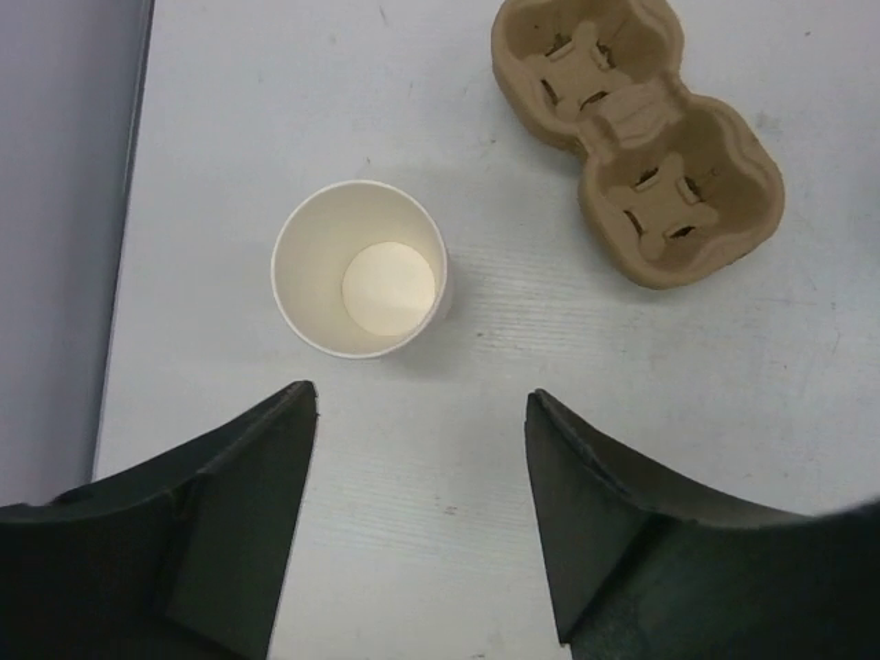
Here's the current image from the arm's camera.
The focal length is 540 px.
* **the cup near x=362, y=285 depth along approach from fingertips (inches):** 6.4
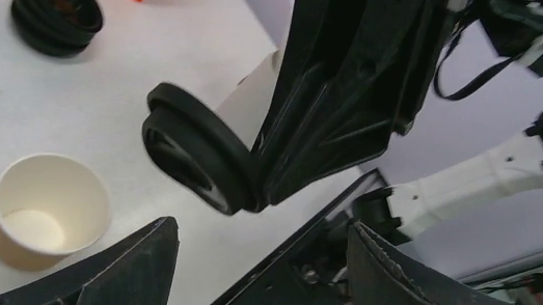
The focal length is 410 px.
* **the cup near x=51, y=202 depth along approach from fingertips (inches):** 5.8
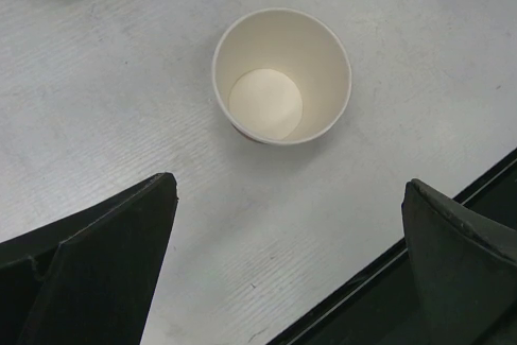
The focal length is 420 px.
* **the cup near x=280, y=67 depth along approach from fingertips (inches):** 7.2
